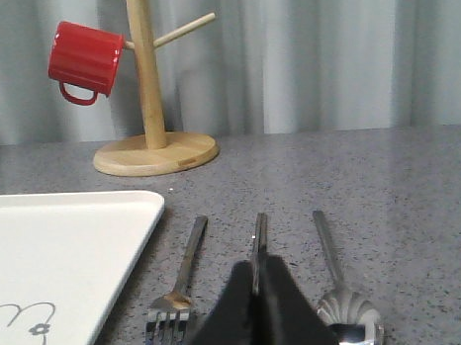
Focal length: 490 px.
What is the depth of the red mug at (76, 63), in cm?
49.0
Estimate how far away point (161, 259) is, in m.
0.361
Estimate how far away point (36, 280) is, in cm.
34.0
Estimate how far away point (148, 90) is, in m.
0.569
